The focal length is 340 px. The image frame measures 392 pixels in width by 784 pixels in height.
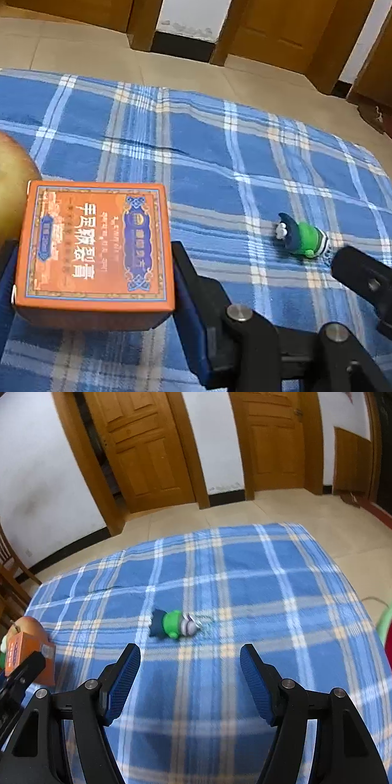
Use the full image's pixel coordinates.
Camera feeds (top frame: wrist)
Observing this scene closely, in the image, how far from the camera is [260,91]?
180.1cm

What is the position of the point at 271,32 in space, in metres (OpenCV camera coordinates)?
(0.540, -1.011, 1.979)

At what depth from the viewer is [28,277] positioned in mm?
87

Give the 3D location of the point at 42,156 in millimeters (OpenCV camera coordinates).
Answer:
(-99, -25, 204)

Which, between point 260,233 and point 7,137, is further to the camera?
point 260,233

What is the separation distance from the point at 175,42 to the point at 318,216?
64.16 inches

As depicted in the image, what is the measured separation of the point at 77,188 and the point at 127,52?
1.667 metres

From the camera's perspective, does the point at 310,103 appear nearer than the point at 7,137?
No

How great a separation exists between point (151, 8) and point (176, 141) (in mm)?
1526

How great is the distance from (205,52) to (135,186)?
71.91 inches

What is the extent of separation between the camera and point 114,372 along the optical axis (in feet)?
0.452

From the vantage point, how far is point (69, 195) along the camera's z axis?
0.103 meters

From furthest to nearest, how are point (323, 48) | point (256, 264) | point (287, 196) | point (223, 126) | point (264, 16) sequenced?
1. point (323, 48)
2. point (264, 16)
3. point (223, 126)
4. point (287, 196)
5. point (256, 264)

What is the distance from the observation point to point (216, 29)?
66.01 inches

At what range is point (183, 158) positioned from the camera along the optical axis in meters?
0.252

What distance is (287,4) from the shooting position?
1857 mm

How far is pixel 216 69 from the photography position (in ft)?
5.874

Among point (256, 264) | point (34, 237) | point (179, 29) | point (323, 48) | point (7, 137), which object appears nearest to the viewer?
point (34, 237)

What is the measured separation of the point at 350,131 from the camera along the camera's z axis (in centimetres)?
193.4

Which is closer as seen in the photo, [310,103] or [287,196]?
[287,196]

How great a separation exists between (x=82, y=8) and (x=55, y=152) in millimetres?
1816

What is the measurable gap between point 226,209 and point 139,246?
137 millimetres

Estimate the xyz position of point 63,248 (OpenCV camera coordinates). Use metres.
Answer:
(-0.038, 0.016, 0.094)
